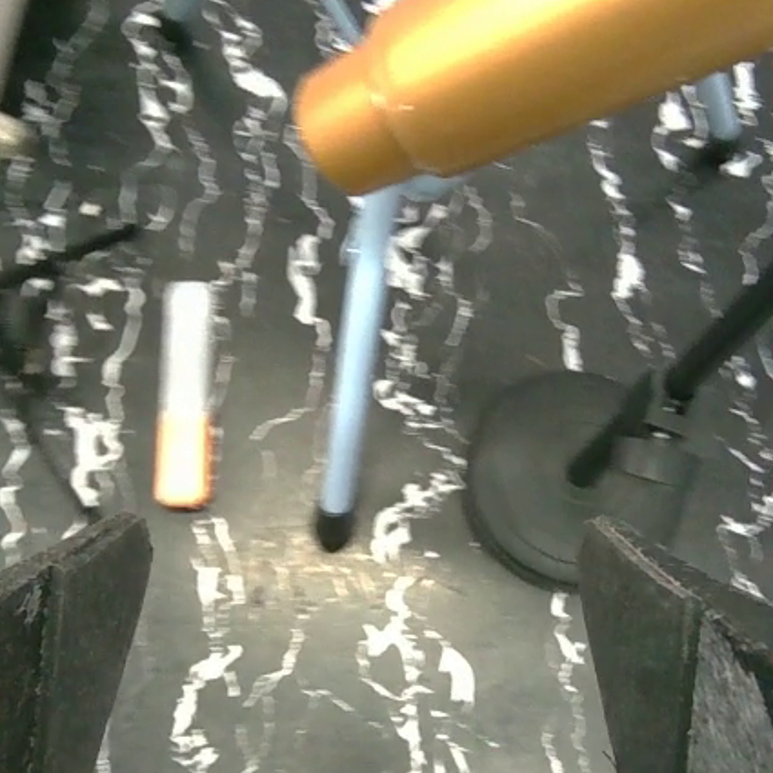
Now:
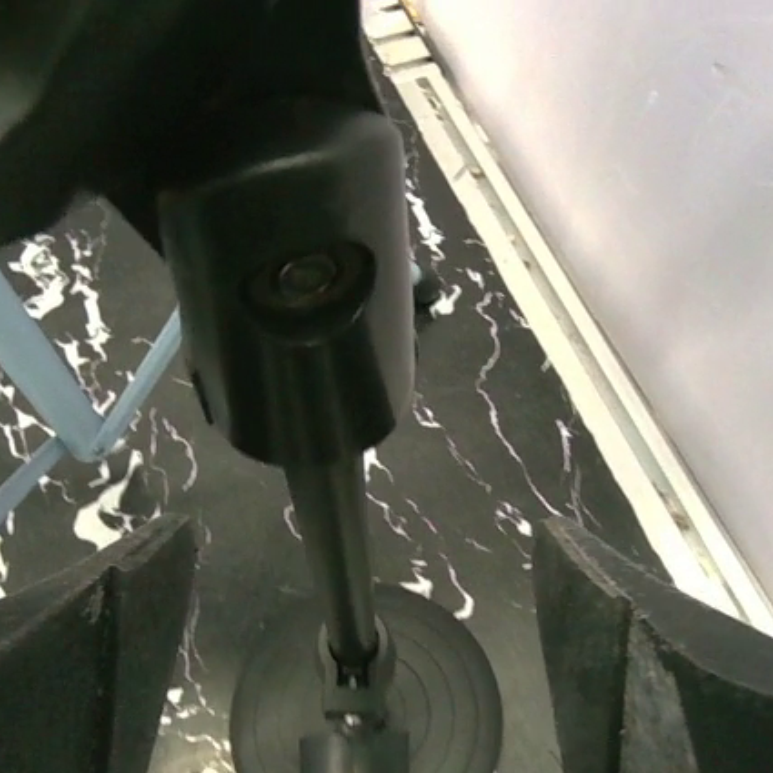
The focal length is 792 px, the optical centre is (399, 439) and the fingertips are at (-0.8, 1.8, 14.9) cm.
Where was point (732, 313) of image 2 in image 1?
out of view
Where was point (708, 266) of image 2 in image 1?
out of view
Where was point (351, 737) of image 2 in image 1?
[659, 447]
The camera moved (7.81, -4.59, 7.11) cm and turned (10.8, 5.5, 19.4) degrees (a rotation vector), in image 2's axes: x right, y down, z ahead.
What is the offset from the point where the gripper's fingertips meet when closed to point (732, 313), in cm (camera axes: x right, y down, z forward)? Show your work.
In image 1: out of view, so can't triangulate
Estimated depth: about 34.0 cm
Right of the camera = (x - centre x) * depth / focal length = (732 - 399) * 34.0 / 792 = 14.3 cm
Down from the camera = (y - centre y) * depth / focal length = (313 - 439) * 34.0 / 792 = -5.4 cm
Offset = (right, down, depth) - fingertips = (14.3, -5.4, 34.0) - (-0.8, 1.8, 14.9) = (15.1, -7.2, 19.1) cm
Would the fingertips close on that exact spot? no
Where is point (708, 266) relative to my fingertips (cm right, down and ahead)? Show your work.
In image 1: out of view, so can't triangulate
Estimated depth: about 34.3 cm
Right of the camera = (x - centre x) * depth / focal length = (708 - 399) * 34.3 / 792 = 13.4 cm
Down from the camera = (y - centre y) * depth / focal length = (266 - 439) * 34.3 / 792 = -7.5 cm
Offset = (right, down, depth) - fingertips = (13.4, -7.5, 34.3) - (-0.8, 1.8, 14.9) = (14.2, -9.3, 19.4) cm
Would the fingertips close on that exact spot? no
